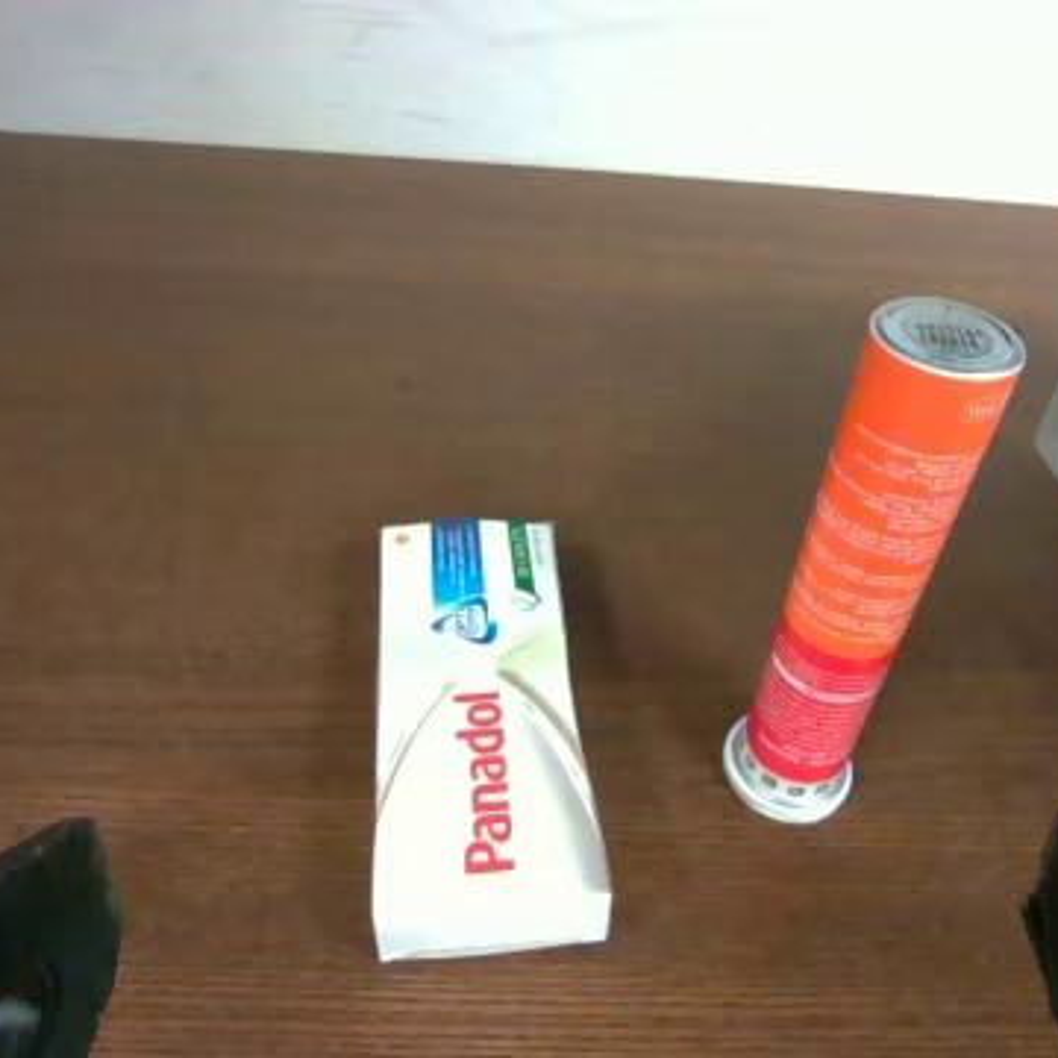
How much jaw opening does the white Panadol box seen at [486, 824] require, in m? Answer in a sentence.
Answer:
My estimate is 0.047 m.
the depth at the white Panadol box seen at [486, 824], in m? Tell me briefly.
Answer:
Roughly 0.211 m.
